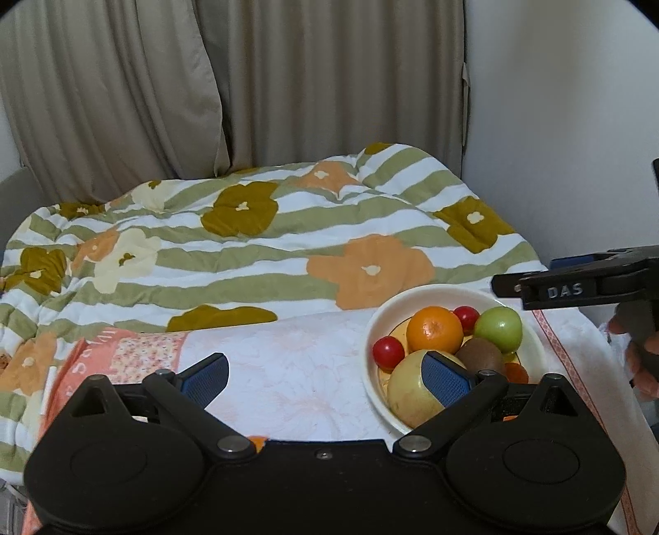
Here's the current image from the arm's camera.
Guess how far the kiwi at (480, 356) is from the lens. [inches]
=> 9.6
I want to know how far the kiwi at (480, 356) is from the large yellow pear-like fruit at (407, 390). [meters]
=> 0.077
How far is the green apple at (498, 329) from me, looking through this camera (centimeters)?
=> 27.0
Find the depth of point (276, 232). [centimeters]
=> 81.1
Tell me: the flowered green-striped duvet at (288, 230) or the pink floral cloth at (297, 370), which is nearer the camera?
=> pink floral cloth
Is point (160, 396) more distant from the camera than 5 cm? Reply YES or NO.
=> YES
